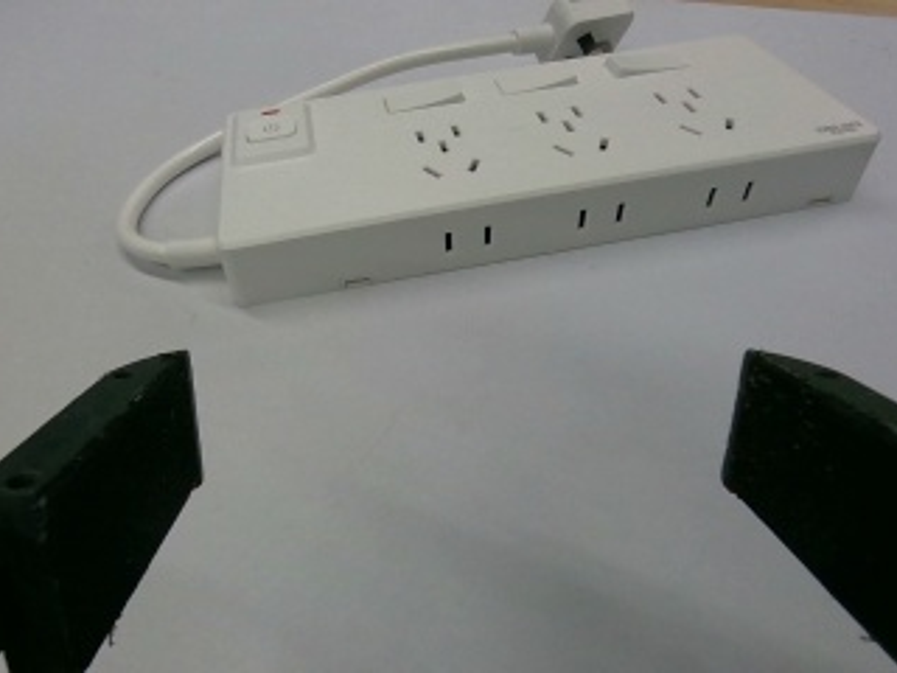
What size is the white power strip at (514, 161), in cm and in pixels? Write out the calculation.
True size ≈ 21.0 cm
Edges: (223, 212), (842, 105)
Size in the image = sqrt((842 - 223)^2 + (212 - 105)^2) = 628 px
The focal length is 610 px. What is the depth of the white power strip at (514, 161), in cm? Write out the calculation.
Distance = focal length * true size / size in the image = 610 * 21.0 / 628 = 20.4 cm
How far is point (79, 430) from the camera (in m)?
0.069
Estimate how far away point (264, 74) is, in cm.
31.6
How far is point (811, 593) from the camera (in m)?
0.125
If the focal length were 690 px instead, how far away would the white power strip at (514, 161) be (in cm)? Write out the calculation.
Distance = focal length * true size / size in the image = 690 * 21.0 / 628 = 23.1 cm
